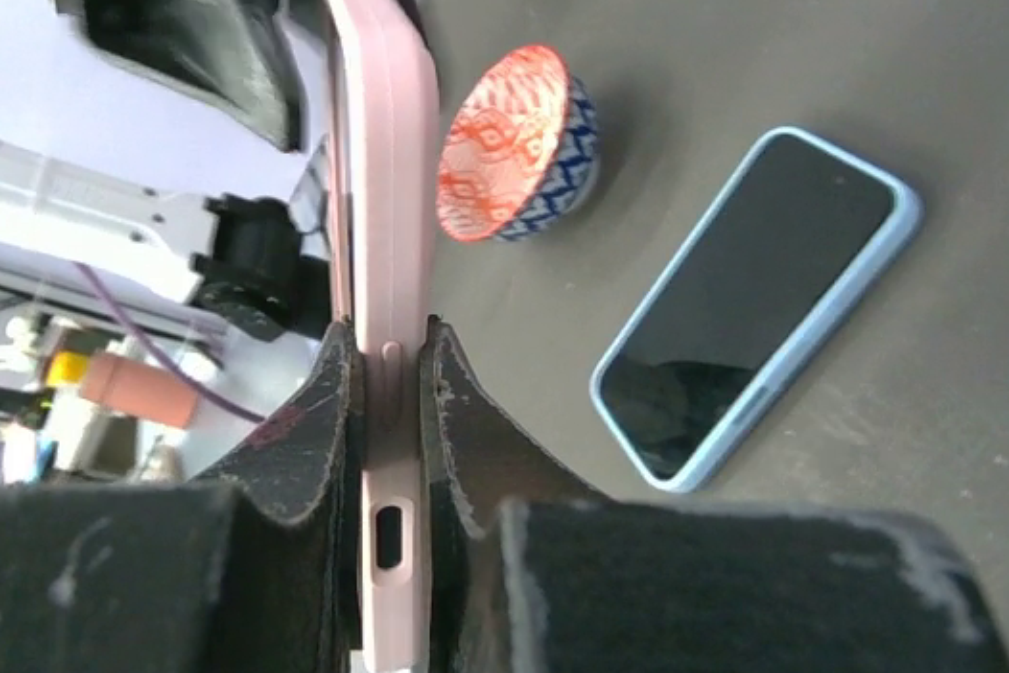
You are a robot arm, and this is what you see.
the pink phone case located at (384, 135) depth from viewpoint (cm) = 10.8
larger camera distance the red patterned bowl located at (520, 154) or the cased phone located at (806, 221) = red patterned bowl
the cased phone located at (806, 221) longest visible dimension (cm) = 15.2
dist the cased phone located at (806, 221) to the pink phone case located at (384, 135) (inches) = 9.4
